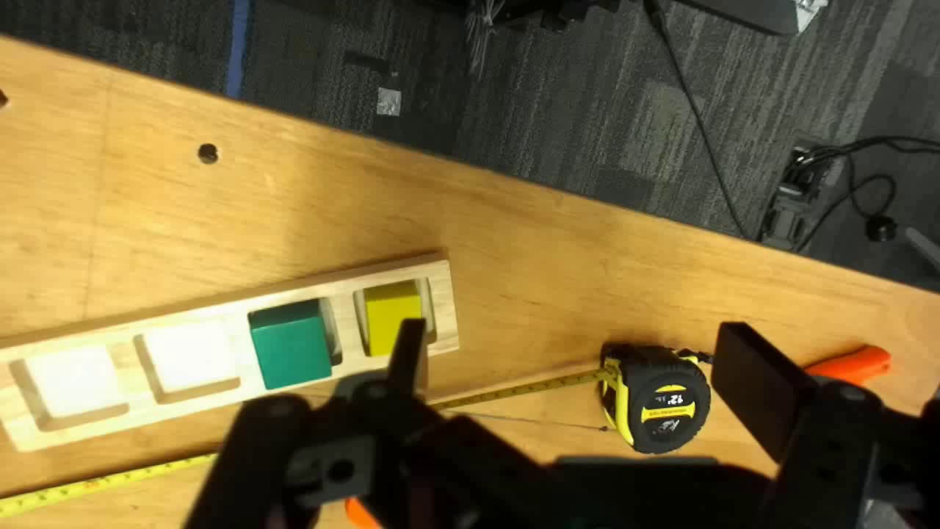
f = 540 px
Prompt: gripper aperture needed for the green block seen at <293, 349>? Answer in metres.
Response: ~0.034 m

Prompt: Guess how far the green block seen at <293, 349> is from the lens. Answer in metres.
Response: ~0.256 m

Prompt: Not the pixel distance, the real one: how far is the yellow block seen at <385, 317> from the green block seen at <293, 349>? Answer in metres.
Response: ~0.046 m

